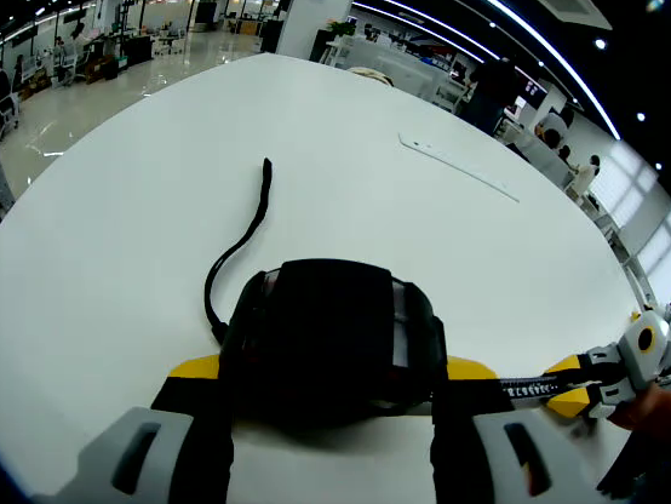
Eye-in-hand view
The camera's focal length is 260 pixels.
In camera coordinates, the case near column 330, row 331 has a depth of 2.6 inches.
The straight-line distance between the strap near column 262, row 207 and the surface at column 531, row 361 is 11.0 inches.
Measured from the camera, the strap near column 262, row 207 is 7.2 inches away.
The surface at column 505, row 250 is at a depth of 11.0 inches.
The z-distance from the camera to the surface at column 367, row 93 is 22.5 inches.
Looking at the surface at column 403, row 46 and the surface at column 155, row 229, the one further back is the surface at column 403, row 46.
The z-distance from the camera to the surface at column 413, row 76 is 35.8 inches.
